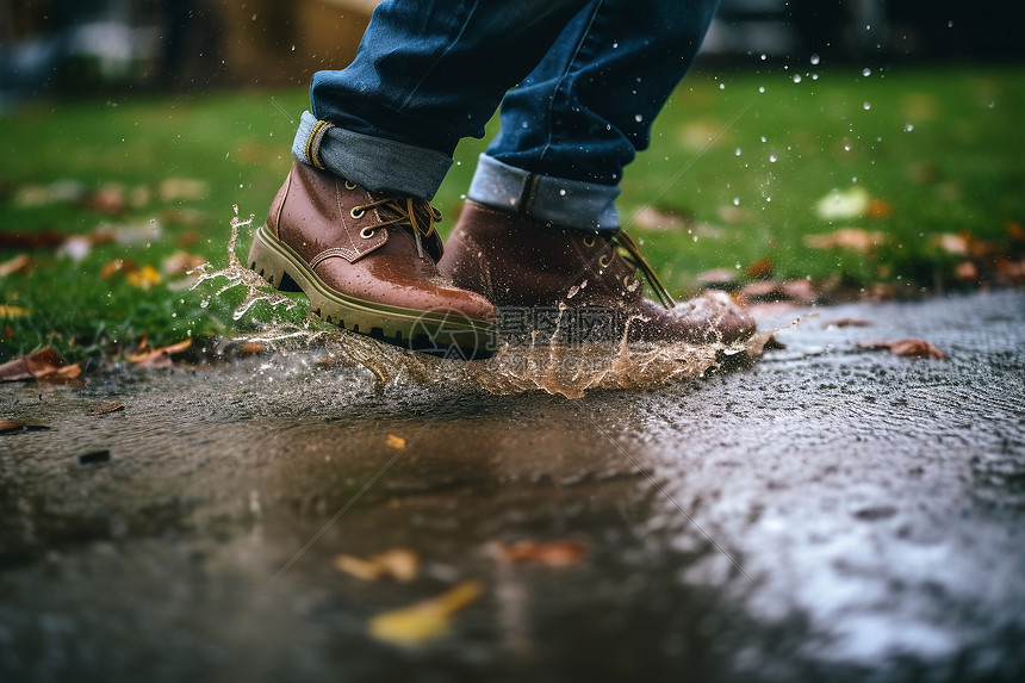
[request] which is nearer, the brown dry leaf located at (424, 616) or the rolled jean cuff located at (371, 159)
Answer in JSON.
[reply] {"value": "brown dry leaf"}
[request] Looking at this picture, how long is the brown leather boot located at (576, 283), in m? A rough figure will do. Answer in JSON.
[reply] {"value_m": 0.29}
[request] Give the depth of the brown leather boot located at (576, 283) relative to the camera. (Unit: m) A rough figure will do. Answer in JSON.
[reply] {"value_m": 1.20}
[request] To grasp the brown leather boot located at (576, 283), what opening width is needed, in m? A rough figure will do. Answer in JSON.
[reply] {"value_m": 0.11}
